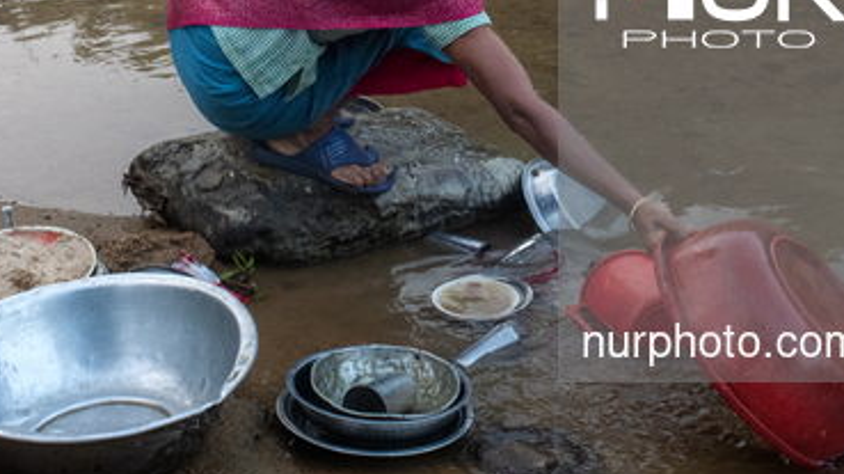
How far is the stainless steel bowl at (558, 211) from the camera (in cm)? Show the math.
Opposite edges: (524, 166), (598, 215)
Actual size ≈ 29.6 cm
Size in pixels = √((598 − 524)² + (215 − 166)²) = 89 px
Focal length ≈ 1150 px
Distance = focal length × actual size ÷ size in pixels = 1150 × 29.6 ÷ 89 = 382.5 cm
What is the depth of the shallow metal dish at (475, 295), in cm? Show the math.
Opposite edges: (430, 300), (533, 296)
Actual size ≈ 30.6 cm
Size in pixels = √((533 − 430)² + (300 − 296)²) = 103 px
Distance = focal length × actual size ÷ size in pixels = 1150 × 30.6 ÷ 103 = 341.7 cm
